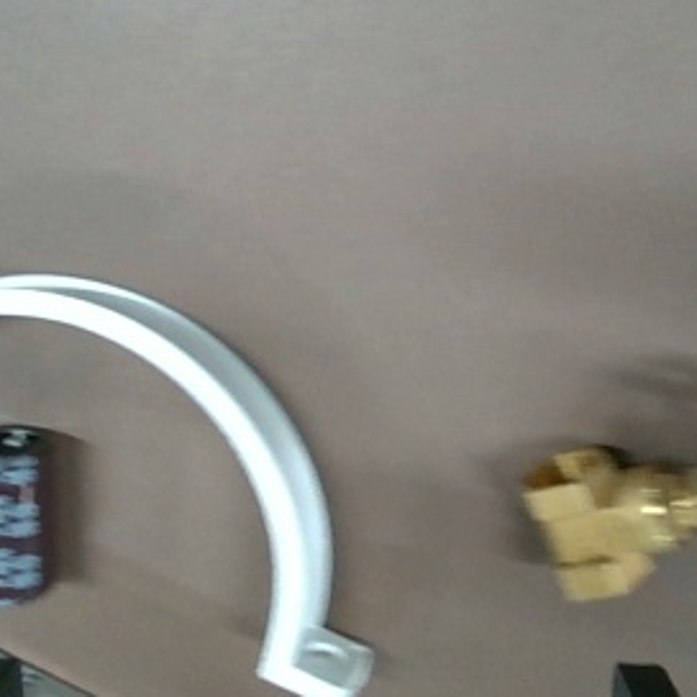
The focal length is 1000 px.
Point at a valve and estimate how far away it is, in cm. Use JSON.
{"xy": [680, 518], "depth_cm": 25.2}
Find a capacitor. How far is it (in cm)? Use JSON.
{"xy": [1, 518], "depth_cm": 28.0}
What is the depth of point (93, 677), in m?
0.320
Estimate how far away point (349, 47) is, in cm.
25.7
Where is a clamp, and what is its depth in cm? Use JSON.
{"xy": [234, 395], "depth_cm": 26.5}
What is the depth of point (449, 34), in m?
0.253
